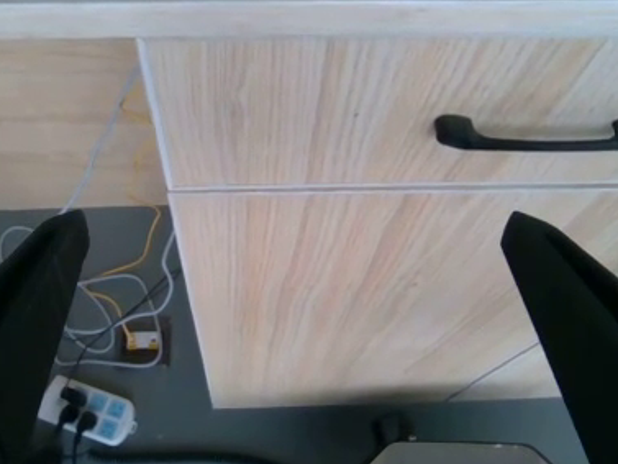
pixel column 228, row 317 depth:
56.8 centimetres
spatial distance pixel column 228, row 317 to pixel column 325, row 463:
55.4 centimetres
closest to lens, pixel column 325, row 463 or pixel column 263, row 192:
Pixel column 263, row 192
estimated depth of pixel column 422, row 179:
37.7 centimetres
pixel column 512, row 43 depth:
27.7 centimetres
